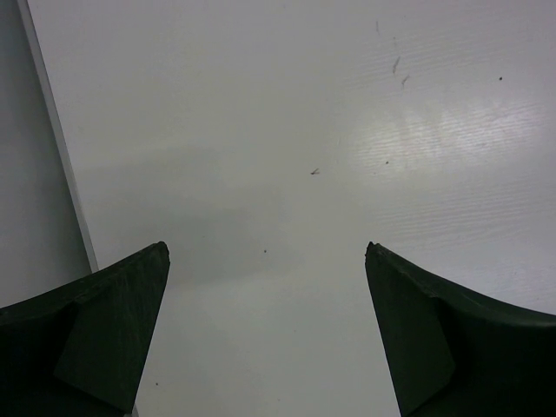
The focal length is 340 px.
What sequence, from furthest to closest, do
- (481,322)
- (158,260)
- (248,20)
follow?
(248,20) > (158,260) > (481,322)

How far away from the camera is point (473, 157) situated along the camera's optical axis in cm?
33.4

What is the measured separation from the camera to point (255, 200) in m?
0.353

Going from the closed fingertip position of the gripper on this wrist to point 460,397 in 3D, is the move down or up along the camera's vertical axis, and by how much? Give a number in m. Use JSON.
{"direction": "down", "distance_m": 0.023}

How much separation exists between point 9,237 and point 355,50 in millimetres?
400

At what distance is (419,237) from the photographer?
34.7 cm

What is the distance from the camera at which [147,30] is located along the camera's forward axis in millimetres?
332

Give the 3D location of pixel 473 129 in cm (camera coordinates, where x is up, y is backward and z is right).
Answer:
(7.7, -33.0, 18.7)

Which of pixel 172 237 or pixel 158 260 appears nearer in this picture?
pixel 158 260

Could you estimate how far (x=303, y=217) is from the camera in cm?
35.3

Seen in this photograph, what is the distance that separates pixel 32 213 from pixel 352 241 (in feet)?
1.170

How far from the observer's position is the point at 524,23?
1.029ft

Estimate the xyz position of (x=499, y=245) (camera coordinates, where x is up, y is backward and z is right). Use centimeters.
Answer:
(-3.8, -34.5, 22.2)

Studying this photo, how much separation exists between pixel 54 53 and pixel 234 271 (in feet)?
0.946

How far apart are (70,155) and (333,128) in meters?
0.274

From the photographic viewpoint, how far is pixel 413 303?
3.83 inches

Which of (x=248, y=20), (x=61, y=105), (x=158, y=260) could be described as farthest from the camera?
(x=61, y=105)

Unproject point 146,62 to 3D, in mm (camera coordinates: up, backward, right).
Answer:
(145, -337, -135)

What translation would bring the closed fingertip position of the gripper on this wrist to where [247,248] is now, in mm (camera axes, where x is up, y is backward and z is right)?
(-24, -212, -30)

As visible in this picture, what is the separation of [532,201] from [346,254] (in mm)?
193

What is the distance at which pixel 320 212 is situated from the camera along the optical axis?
351 millimetres

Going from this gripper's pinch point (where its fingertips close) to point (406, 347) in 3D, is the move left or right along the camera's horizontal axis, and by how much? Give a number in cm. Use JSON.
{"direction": "right", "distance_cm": 4.5}

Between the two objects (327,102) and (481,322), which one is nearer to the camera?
(481,322)

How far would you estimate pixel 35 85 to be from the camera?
37.4 centimetres

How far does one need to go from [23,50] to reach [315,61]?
0.317m

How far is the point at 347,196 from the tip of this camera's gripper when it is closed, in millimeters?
213

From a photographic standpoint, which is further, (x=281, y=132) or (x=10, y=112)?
(x=10, y=112)
